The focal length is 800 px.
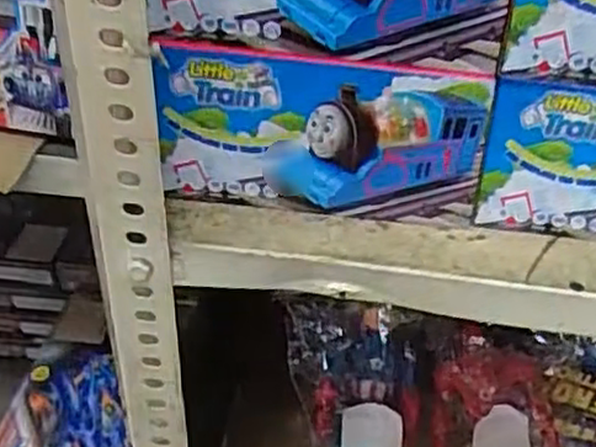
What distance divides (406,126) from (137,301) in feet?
0.601

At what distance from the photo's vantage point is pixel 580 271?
41.4 cm

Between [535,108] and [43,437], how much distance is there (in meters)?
0.570

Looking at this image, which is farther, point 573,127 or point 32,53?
point 32,53

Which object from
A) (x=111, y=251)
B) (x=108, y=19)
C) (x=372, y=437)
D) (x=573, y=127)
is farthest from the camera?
(x=372, y=437)

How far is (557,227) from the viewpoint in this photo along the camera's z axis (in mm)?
438

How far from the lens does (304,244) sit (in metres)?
0.437

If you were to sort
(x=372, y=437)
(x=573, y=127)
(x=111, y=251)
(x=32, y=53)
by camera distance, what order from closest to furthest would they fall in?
1. (x=573, y=127)
2. (x=111, y=251)
3. (x=32, y=53)
4. (x=372, y=437)

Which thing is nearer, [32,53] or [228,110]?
[228,110]

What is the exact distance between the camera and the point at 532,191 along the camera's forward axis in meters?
0.430

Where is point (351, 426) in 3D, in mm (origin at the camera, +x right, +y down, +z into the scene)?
(50, 185, 734)

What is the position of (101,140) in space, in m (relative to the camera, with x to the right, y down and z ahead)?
(-0.097, -0.041, 0.408)

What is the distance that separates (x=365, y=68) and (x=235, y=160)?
0.094 meters

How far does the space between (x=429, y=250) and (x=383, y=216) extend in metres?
0.034

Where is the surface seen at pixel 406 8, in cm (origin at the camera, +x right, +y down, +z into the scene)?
(5.2, -10.3, 37.7)

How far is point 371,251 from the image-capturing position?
16.89 inches

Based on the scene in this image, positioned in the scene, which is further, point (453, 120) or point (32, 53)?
point (32, 53)

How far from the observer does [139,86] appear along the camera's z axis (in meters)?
0.381

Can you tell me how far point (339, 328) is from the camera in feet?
2.474

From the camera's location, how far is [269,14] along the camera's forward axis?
1.311 feet

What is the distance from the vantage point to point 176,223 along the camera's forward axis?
45.8cm

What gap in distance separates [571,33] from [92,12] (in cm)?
22.1

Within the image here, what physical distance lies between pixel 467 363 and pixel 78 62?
46.5 cm
